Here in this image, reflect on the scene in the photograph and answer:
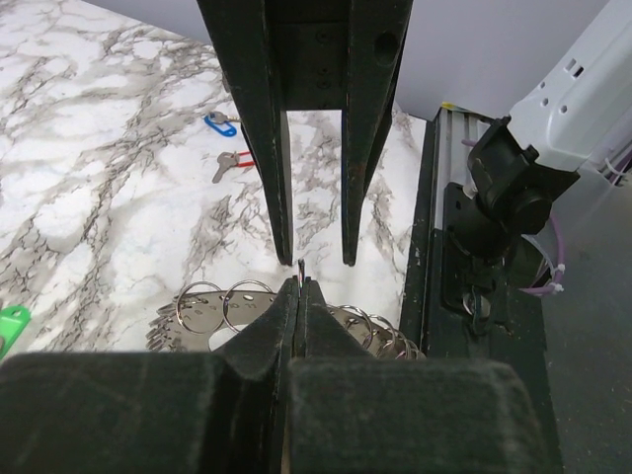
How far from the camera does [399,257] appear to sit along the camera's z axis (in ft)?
1.39

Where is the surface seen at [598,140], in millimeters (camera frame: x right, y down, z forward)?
(226, -81, 309)

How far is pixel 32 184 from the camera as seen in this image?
0.37 metres

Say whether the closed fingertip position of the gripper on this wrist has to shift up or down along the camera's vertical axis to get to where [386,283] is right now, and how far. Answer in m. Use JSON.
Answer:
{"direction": "down", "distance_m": 0.024}

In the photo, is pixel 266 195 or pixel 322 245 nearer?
pixel 266 195

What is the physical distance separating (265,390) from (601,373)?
0.46 m

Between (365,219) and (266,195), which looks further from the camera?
(365,219)

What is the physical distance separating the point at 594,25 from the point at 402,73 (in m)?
0.38

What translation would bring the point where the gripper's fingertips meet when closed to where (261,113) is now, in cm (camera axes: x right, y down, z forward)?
(-1.4, -6.3, -1.5)

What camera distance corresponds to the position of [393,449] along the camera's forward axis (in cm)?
2.9

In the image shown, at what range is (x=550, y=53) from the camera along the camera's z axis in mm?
559

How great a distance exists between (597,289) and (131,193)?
53.9 centimetres

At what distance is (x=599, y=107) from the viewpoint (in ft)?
0.94

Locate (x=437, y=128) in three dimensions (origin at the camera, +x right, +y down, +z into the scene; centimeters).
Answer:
(19.2, -18.1, 61.9)

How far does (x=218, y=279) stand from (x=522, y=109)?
0.31 m

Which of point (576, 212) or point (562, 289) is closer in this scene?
point (562, 289)

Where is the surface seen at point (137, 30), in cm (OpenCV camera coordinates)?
(-28.2, -33.0, 59.7)

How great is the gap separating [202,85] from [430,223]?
36.5cm

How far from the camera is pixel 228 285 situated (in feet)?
1.16

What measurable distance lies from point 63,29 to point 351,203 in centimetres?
62.8

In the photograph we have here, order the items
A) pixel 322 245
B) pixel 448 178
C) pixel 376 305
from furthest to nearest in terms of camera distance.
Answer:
pixel 448 178
pixel 322 245
pixel 376 305

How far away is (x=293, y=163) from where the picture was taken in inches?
18.86

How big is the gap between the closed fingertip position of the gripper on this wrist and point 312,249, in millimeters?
253

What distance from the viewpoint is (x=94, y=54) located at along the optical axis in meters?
0.53

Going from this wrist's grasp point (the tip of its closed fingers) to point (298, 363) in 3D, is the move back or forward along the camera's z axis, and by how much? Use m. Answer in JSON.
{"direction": "back", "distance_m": 0.115}

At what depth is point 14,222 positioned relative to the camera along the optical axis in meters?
0.34

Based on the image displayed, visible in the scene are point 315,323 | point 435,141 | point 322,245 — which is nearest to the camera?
point 315,323
